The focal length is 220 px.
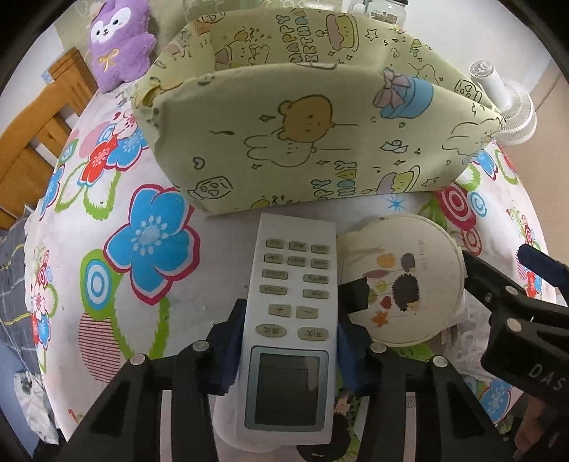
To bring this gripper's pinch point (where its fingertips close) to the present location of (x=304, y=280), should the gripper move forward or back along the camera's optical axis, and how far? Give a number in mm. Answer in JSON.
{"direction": "back", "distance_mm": 24}

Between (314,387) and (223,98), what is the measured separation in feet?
0.375

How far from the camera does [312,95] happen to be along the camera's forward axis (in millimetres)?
60

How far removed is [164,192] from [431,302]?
7.59 inches

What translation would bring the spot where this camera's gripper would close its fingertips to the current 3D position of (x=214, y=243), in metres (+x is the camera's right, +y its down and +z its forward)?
(-0.047, -0.038, 0.006)

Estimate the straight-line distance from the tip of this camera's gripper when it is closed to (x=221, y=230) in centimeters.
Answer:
6.4

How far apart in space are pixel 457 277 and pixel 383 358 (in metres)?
0.060

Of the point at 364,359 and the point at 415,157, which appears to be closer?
the point at 364,359

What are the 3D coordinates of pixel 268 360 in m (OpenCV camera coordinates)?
(-0.008, 0.048, 0.085)

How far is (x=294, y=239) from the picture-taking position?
0.385 feet

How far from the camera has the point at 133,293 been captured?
125 millimetres

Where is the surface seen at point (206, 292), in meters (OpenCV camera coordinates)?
(-0.050, 0.027, 0.127)

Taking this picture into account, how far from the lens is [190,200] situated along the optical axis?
114mm

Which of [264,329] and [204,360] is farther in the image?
[264,329]

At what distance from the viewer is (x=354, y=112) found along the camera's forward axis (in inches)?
2.73

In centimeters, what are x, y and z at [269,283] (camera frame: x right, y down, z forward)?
(-0.9, 1.7, 10.5)

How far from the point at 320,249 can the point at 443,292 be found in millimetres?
71

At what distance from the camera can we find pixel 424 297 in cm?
9.4

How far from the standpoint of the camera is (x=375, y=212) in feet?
0.478

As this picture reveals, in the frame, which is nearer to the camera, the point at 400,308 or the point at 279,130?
the point at 279,130

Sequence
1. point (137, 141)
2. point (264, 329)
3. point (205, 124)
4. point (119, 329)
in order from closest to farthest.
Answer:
point (205, 124), point (264, 329), point (119, 329), point (137, 141)

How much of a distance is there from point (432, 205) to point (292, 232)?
0.414ft

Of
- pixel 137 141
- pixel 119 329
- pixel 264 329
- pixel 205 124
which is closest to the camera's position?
pixel 205 124

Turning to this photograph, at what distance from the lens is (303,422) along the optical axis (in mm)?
70

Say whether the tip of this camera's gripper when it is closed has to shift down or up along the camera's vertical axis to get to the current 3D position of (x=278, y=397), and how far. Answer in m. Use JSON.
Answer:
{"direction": "down", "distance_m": 0.028}

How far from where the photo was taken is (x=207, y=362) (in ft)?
0.236

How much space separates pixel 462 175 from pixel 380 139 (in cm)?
16.4
